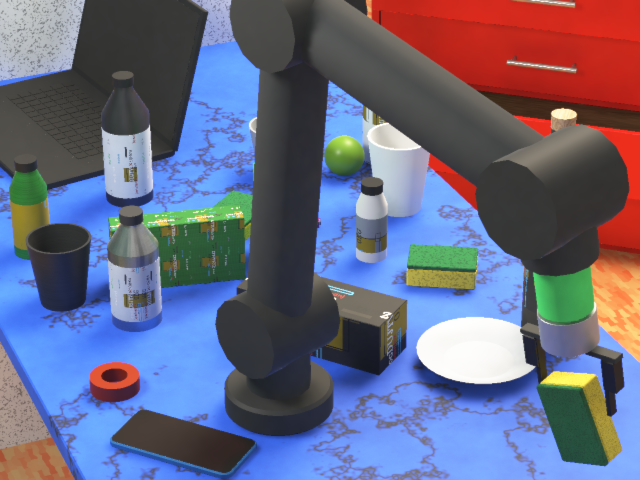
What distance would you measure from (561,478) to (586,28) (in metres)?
1.790

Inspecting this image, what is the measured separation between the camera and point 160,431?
2.254m

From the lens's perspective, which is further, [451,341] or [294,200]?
[451,341]

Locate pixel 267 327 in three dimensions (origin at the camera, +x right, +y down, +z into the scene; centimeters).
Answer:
(-5.9, 9.9, 218.6)

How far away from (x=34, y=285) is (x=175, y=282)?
18.8 centimetres

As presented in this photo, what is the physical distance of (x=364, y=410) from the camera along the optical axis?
2.305 metres

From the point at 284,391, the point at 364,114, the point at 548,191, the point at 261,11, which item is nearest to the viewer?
the point at 548,191

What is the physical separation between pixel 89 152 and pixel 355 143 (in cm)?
40.2

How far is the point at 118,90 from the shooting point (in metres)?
2.699

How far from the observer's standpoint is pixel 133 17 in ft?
9.828

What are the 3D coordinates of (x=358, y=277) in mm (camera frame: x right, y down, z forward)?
(51, 50, 2584)

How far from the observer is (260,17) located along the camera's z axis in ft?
6.570

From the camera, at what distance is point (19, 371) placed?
7.930 feet

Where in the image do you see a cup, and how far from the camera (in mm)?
(398, 169), 2687 mm

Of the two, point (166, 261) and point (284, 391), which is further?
point (166, 261)

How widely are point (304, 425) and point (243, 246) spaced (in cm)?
37.4

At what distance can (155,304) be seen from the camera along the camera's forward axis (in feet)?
8.073

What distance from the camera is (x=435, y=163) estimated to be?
402.7 cm
